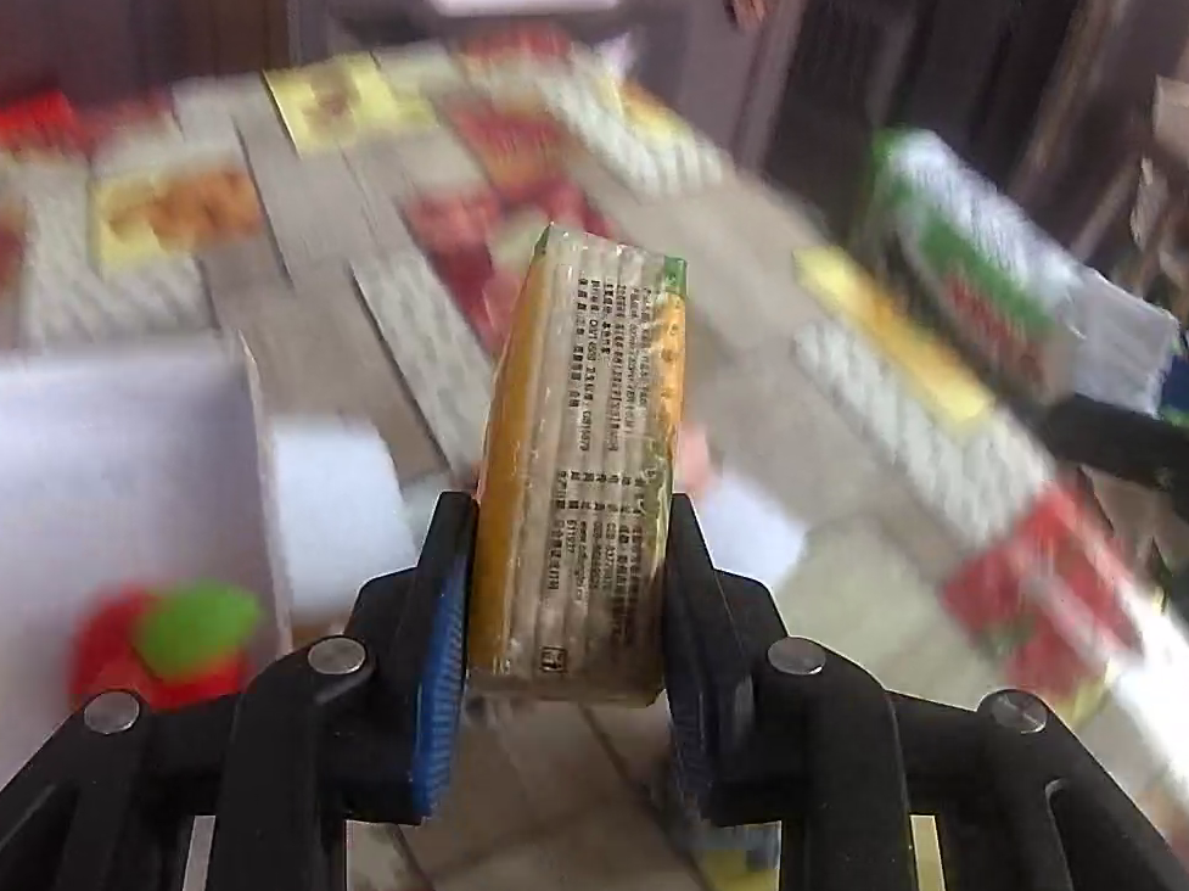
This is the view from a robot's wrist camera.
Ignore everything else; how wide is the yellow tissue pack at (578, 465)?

~2.8 cm

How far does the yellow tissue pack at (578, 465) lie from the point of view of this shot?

~10.6 cm

